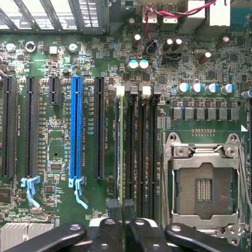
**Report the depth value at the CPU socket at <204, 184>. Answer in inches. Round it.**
In camera coordinates, the CPU socket at <204, 184> has a depth of 8 in.

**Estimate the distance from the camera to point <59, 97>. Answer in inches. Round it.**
The image puts point <59, 97> at a depth of 7 in.

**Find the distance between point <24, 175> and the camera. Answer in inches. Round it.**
The camera is separated from point <24, 175> by 7 in.

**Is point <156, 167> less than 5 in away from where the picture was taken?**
no

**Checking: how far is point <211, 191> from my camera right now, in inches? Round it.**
Point <211, 191> appears at a camera distance of 8 in.

